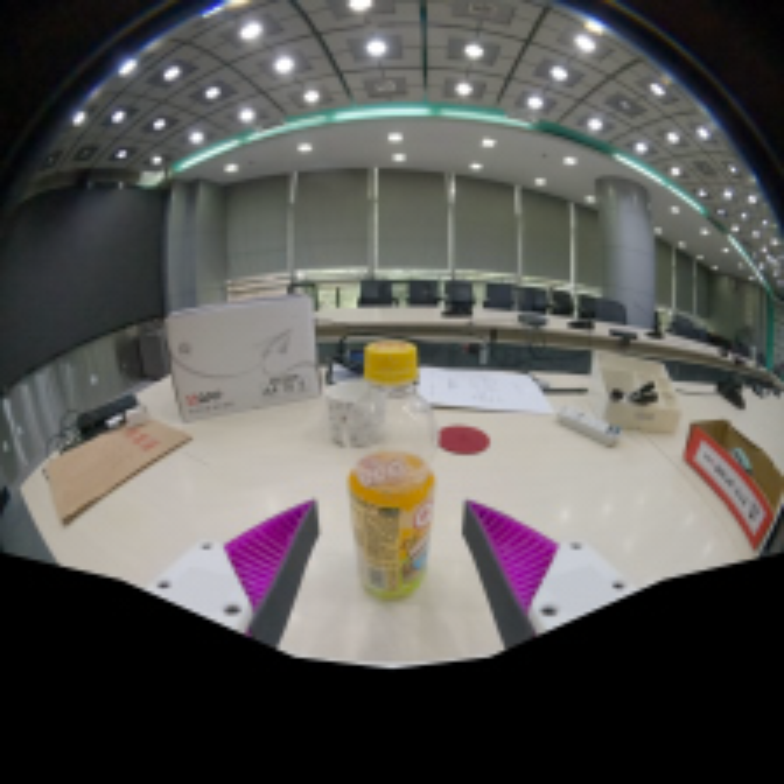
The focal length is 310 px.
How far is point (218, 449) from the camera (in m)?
0.449
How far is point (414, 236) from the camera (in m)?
4.780
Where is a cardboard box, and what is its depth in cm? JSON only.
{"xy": [232, 358], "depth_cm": 54.4}
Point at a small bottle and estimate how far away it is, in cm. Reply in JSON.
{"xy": [393, 484], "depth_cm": 17.9}
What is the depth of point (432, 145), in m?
3.200
